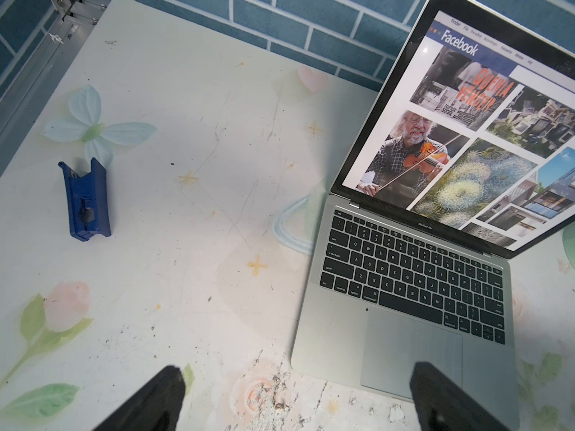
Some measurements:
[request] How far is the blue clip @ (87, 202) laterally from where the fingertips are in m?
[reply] 0.222 left
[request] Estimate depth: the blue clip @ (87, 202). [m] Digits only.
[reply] 0.256
